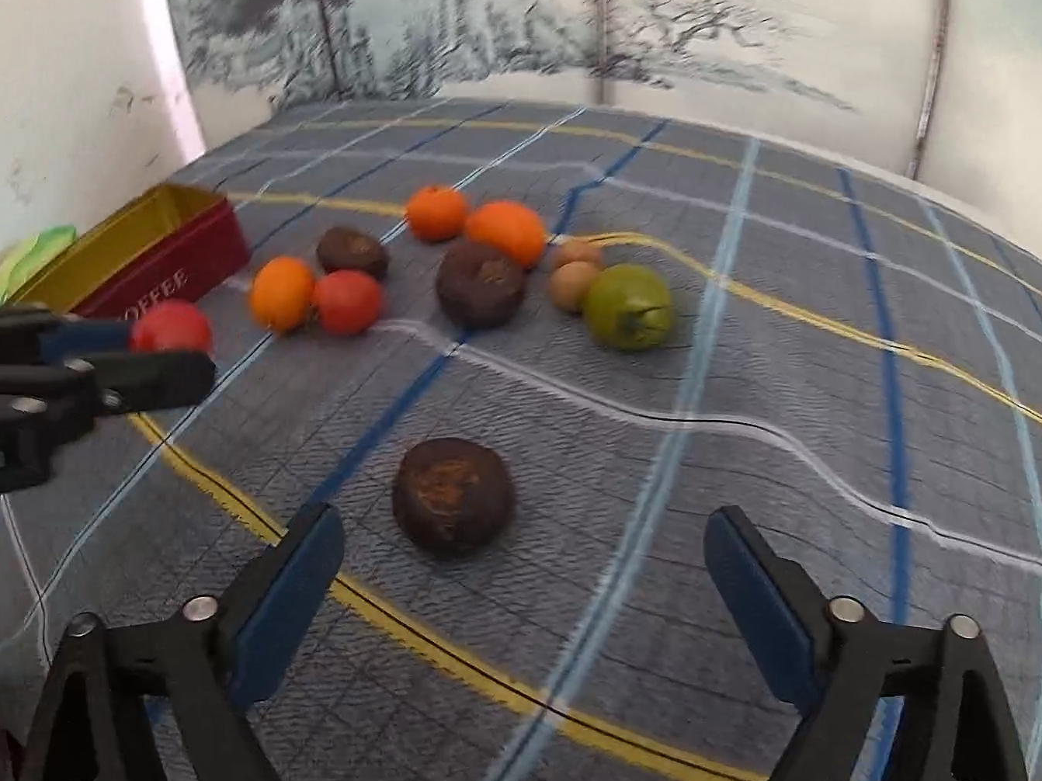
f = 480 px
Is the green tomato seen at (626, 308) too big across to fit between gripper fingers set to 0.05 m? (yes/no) No.
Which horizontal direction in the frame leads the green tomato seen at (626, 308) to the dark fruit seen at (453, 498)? Left.
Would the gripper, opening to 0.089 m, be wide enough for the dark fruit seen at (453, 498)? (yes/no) Yes.
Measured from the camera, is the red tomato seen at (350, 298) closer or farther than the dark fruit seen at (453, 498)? Farther.
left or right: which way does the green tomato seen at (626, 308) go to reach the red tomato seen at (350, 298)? Left.
